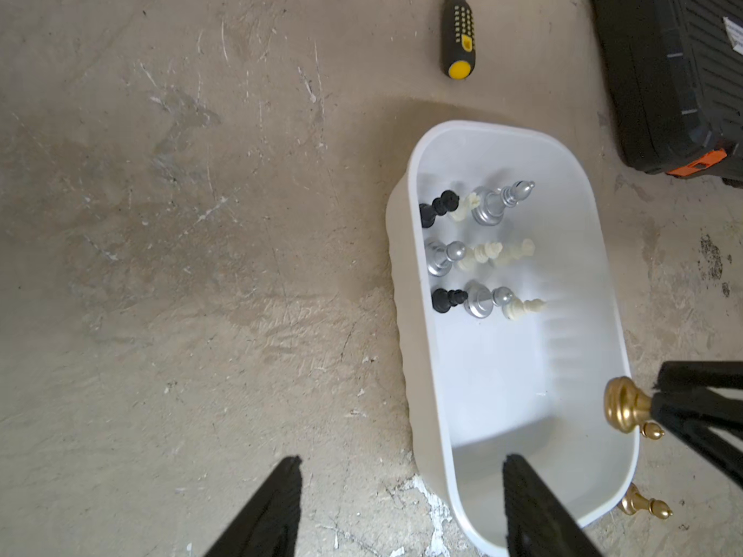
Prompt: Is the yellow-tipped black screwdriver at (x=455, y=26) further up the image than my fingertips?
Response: Yes.

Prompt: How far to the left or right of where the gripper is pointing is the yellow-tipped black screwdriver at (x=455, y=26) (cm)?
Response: About 4.2 centimetres to the right, I think.

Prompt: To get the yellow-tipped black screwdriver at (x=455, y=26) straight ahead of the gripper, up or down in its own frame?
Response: Shift up.

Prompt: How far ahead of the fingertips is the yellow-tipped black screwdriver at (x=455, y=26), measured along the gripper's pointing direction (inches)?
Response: Around 11.8 inches to go.

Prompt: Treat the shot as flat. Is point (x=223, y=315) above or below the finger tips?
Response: In the shot, point (x=223, y=315) is above the finger tips.

